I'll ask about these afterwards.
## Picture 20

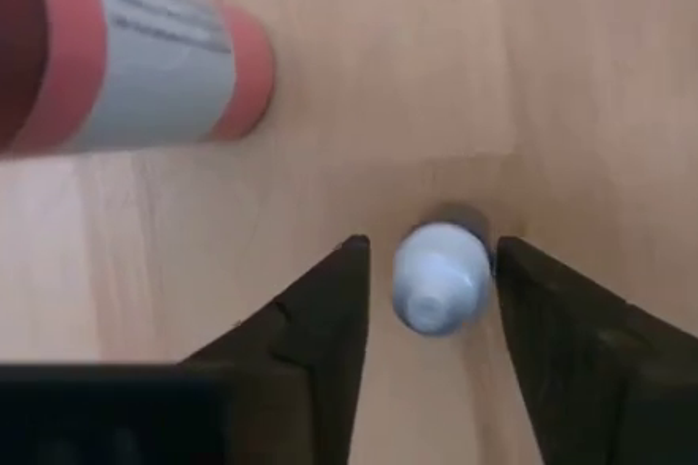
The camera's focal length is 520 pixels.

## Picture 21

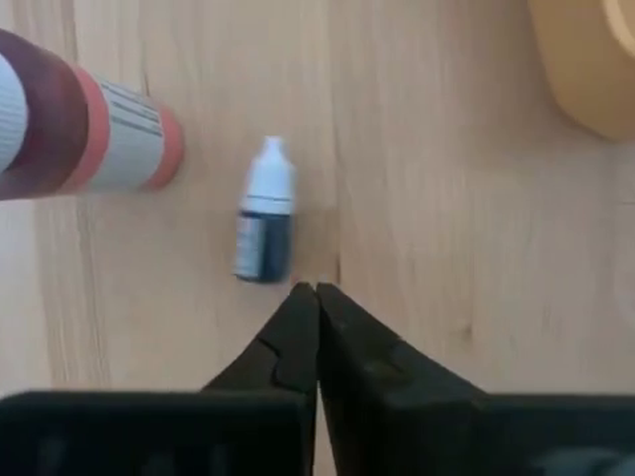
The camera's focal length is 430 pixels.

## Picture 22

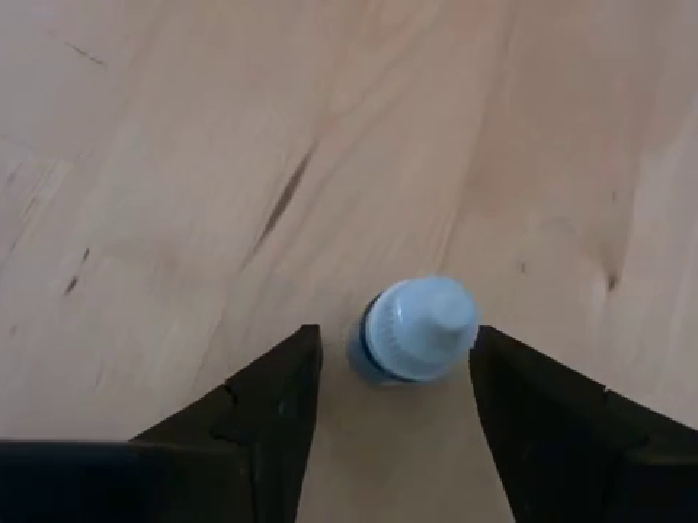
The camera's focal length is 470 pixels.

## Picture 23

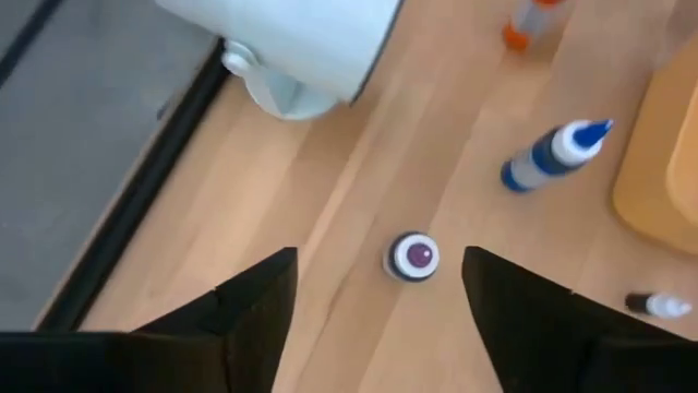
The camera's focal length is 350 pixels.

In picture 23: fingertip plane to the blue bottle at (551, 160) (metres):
0.155
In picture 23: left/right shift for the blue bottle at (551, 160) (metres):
right 0.134
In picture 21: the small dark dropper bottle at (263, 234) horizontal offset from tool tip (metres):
left 0.015
